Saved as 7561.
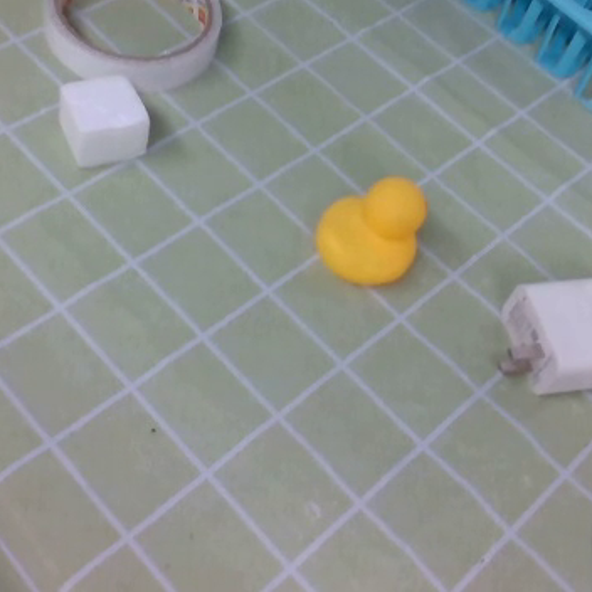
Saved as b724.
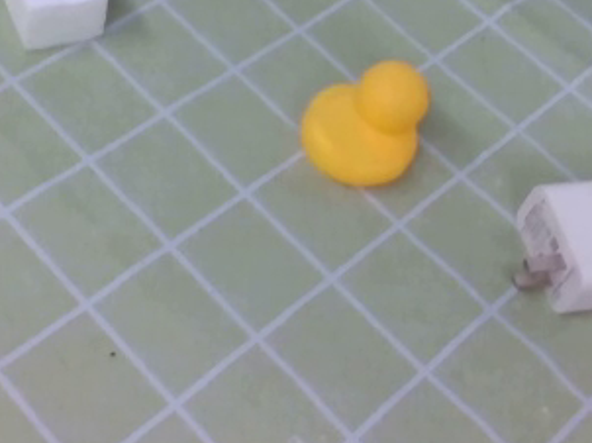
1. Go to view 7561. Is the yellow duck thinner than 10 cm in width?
yes
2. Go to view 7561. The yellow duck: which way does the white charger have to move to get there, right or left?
left
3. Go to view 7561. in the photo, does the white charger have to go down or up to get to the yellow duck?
up
